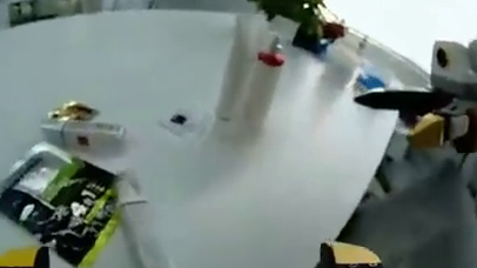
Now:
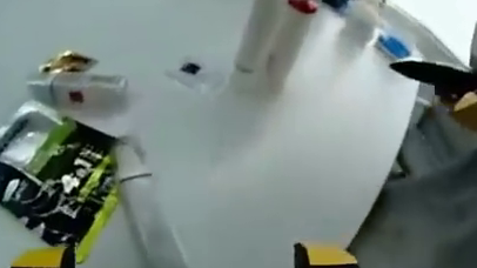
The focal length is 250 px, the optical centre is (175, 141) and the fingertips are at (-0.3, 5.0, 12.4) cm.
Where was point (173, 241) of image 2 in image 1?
[161, 251]
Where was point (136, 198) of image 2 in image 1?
[132, 219]
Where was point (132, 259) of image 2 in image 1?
out of view
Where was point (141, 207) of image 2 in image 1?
[136, 226]
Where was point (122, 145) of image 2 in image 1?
[121, 180]
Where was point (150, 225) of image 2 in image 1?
[143, 239]
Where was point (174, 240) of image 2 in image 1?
[162, 250]
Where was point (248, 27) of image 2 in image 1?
[224, 82]
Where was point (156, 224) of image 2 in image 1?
[148, 238]
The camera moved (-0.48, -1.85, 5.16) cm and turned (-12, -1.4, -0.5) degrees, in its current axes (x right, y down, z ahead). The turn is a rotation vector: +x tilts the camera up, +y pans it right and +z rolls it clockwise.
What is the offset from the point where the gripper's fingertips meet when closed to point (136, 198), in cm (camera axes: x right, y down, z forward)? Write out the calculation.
In image 1: (132, 219)
Lens distortion: small
Without the rotation = (132, 219) rotated by (12, 1.4, 0.5) degrees = (139, 164)
Shift in y = 164 - 198 = -34 px
Pixels from centre = 164 - 141 = 23 px
Depth = (focal length * move down - pixels from centre * move ahead) / shift = (250 * (-1.85) - 23 * 5.16) / (-34) = (-462.5 - 118.68) / (-34) = -581.18 / (-34) = 17.1 cm
Right of the camera = (x - centre x) * depth / focal length = (136 - 175) * 17.1 / 250 = -2.7 cm
Down from the camera = (y - centre y) * depth / focal length = (198 - 141) * 17.1 / 250 = 3.9 cm
From the fingertips = (right, down, depth) - fingertips = (-2.7, 3.9, 17.1) - (-0.3, 5.0, 12.4) = (-2.4, -1.1, 4.7) cm
If I closed now, would that point be between the fingertips? no
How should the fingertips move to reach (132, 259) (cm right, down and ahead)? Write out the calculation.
In image 1: out of view, so can't triangulate
Depth ≈ 17.3 cm
Right of the camera ≈ -3.3 cm
Down from the camera ≈ 8.9 cm
From the fingertips = (right, down, depth) - fingertips = (-3.3, 8.9, 17.3) - (-0.3, 5.0, 12.4) = (-3.0, 3.9, 4.9) cm
If I closed now, would that point be between the fingertips? no
